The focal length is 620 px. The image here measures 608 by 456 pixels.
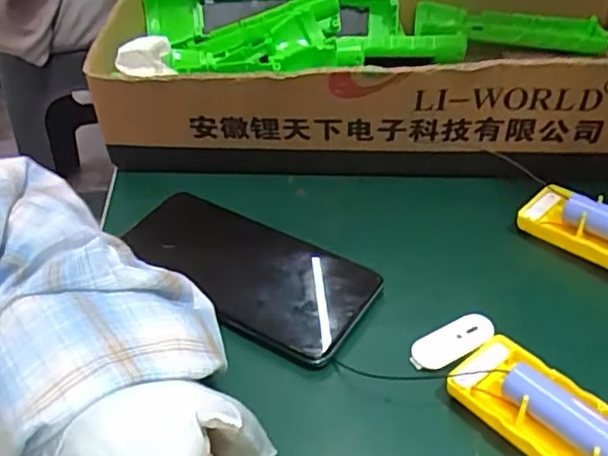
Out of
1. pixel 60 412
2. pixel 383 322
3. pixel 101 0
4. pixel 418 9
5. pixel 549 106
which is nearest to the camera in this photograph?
pixel 60 412

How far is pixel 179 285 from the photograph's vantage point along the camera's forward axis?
11.64 inches

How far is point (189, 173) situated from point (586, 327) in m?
0.281

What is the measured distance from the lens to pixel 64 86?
3.567 feet

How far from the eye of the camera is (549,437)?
0.907 ft

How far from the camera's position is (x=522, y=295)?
13.99 inches

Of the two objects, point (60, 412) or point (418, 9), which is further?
point (418, 9)

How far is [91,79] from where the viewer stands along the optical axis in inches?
15.93

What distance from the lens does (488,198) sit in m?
0.423

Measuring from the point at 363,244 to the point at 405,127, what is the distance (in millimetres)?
83

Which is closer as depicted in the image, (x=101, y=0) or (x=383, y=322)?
(x=383, y=322)

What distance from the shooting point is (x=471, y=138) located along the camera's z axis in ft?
1.358

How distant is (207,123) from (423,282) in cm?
17.7

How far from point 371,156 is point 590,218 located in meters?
0.145

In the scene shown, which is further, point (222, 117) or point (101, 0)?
point (101, 0)

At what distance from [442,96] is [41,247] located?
0.826 ft

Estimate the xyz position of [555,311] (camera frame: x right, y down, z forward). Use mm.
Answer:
(145, 48, 354)

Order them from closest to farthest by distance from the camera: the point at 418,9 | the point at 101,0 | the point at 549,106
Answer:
the point at 549,106, the point at 418,9, the point at 101,0

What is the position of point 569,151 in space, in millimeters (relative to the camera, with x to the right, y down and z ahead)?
(179, -51, 414)

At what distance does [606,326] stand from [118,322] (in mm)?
266

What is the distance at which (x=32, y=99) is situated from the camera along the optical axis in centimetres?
115.3

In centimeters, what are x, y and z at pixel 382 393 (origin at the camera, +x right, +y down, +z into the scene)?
(3.9, 8.4, 31.1)

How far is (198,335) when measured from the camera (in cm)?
27.2
